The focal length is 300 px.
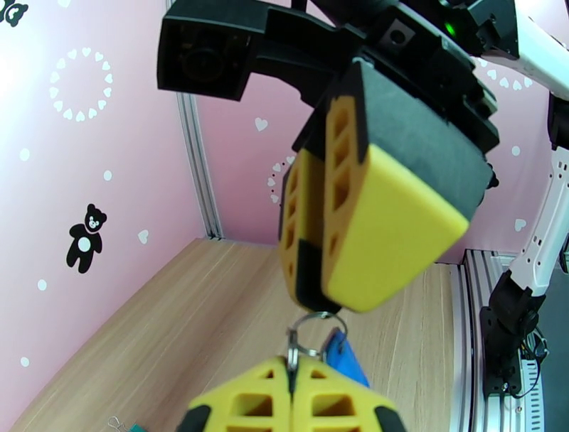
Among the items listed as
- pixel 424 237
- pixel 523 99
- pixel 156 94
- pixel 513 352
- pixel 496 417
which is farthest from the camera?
pixel 156 94

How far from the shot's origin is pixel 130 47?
0.544 meters

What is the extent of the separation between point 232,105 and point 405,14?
2.299 ft

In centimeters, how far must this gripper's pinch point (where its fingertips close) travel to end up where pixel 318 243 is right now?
4.3

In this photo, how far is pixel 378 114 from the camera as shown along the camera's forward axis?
0.066 meters

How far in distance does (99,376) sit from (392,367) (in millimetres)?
523

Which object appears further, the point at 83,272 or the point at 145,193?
the point at 145,193

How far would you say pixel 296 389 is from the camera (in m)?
0.070

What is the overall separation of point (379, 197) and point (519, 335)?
43.8 cm

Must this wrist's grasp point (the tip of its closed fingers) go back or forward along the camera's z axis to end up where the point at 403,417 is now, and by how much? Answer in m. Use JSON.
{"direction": "forward", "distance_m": 0.224}

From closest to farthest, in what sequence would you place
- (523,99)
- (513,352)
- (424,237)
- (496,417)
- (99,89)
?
1. (424,237)
2. (496,417)
3. (513,352)
4. (523,99)
5. (99,89)

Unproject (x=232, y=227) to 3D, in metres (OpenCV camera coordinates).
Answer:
(-0.181, 0.012, 0.900)

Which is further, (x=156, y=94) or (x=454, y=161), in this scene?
(x=156, y=94)

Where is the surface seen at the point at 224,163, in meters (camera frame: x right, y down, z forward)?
(-0.188, -0.166, 0.804)

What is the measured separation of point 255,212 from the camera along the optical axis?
2.753 feet

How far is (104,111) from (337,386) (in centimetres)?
69.6

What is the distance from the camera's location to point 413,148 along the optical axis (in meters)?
0.065

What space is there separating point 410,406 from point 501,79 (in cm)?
62.8

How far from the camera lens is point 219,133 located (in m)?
0.765

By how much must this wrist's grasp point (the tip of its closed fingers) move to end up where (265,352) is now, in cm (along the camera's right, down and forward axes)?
(-4.7, 16.8, 37.4)

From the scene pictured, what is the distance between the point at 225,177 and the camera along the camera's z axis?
82.4 centimetres

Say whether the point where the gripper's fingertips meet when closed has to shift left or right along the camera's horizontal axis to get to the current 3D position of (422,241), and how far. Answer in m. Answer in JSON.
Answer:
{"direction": "right", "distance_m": 0.027}

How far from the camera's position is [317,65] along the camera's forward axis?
11.5cm

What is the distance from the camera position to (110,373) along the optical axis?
1.372 ft

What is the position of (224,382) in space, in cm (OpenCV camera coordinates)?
(-10.8, 25.3, 41.3)
